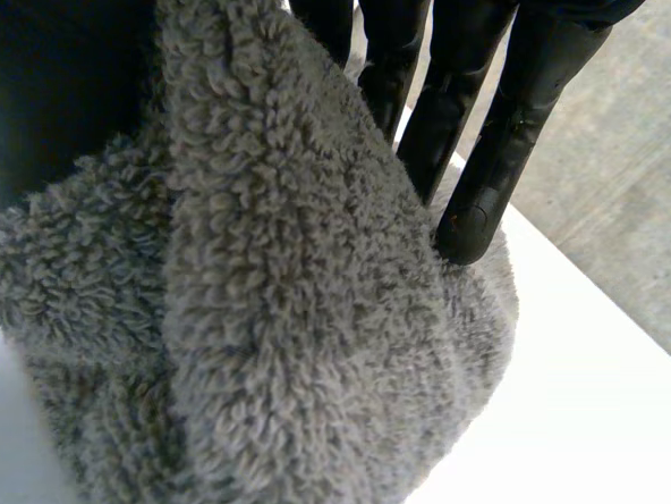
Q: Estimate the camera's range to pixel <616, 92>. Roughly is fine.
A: About 59 cm.
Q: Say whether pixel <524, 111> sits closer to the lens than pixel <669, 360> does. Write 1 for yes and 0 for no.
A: 1
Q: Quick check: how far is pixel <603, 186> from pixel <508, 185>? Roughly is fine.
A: About 58 cm.
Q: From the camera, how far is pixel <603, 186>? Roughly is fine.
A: About 59 cm.
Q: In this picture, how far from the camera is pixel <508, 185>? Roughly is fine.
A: About 11 cm.
